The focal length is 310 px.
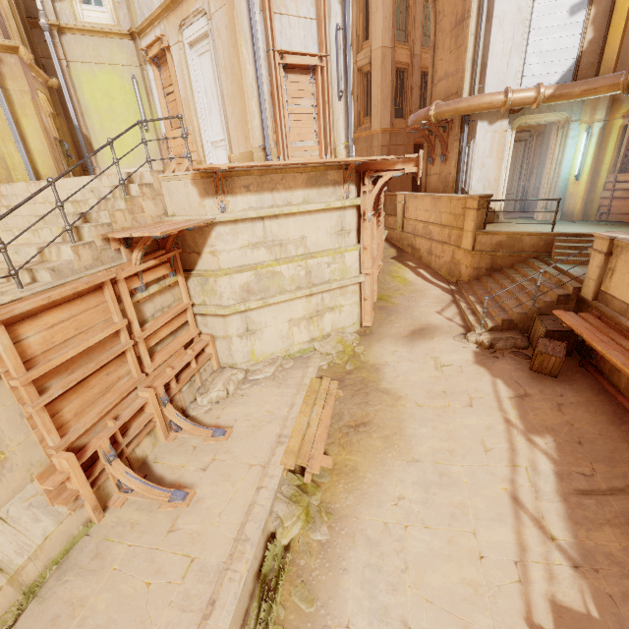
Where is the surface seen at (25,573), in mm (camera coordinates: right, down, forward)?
(-3721, 3329, 4043)

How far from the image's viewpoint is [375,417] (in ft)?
23.2

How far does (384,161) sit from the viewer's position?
8.28 m

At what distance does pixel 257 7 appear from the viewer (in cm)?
780

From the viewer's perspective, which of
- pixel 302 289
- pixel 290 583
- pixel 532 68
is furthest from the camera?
pixel 532 68

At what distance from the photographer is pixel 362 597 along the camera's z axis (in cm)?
452

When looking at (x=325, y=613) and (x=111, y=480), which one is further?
(x=111, y=480)

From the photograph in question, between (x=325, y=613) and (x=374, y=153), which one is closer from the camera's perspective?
(x=325, y=613)

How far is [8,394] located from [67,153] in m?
9.07

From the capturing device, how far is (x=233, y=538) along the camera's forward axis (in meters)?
4.61

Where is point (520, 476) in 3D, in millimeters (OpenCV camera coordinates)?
(3644, 2861, 5566)

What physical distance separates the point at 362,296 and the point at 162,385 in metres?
6.02

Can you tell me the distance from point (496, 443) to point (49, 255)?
8.67m

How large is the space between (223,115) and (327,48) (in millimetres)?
3498

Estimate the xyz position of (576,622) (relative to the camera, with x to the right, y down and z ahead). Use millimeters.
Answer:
(3335, 3923, 4004)

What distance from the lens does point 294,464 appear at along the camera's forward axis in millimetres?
5730

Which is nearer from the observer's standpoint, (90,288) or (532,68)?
(90,288)

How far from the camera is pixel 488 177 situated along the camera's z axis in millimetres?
11617

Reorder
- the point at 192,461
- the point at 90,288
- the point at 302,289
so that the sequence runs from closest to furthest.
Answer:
the point at 90,288
the point at 192,461
the point at 302,289

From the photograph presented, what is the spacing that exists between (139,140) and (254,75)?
608 centimetres

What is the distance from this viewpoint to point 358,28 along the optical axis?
61.2 ft

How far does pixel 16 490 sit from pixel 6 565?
33.3 inches

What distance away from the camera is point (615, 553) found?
4473 millimetres
